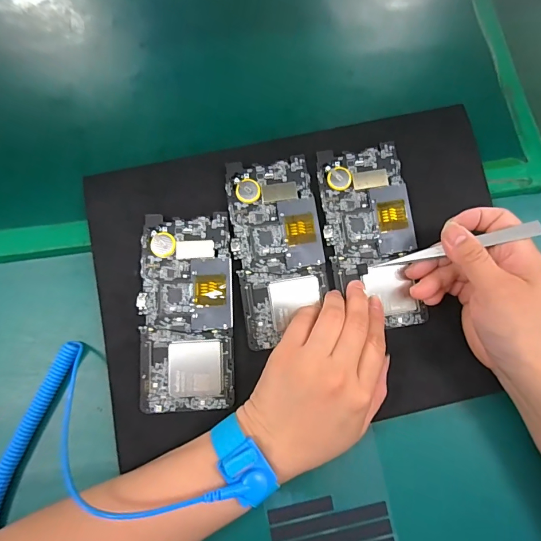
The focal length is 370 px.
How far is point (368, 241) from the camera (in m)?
0.312
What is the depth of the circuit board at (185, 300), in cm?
29.9
